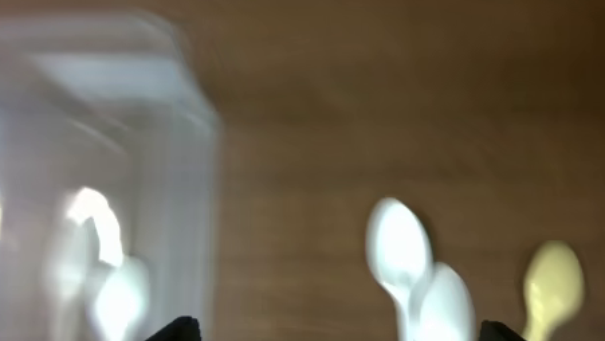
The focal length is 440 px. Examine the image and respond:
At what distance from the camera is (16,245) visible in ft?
1.091

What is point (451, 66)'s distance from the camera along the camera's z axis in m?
0.322

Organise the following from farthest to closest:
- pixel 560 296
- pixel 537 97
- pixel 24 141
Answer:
pixel 24 141 > pixel 537 97 > pixel 560 296

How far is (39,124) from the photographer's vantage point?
35.6 centimetres

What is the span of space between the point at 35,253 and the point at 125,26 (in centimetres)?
18.9

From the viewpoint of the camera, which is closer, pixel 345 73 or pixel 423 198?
pixel 423 198

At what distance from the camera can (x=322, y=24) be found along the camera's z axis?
0.346m

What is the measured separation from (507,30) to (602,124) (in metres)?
0.099

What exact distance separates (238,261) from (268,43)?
16.9 centimetres

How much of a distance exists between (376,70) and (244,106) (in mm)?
104

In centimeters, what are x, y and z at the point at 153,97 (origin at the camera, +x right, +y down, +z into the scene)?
(-11.4, -5.6, 34.7)

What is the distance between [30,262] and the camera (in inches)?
12.89

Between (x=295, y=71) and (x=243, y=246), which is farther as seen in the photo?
(x=295, y=71)

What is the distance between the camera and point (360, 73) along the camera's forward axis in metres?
0.331

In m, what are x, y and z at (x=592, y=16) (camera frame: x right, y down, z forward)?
(0.223, -0.119, 0.317)

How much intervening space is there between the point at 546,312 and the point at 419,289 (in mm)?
83

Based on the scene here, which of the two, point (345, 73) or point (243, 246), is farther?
point (345, 73)

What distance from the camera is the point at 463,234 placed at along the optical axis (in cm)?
28.9

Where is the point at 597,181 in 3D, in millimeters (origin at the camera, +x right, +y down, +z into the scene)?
(205, 8, 285)

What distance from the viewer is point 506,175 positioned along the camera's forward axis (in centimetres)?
29.5

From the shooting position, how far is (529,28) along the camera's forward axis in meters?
0.322

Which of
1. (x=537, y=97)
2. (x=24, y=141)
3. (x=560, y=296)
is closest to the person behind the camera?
(x=560, y=296)

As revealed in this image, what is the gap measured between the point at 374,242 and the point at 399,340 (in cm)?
6.5
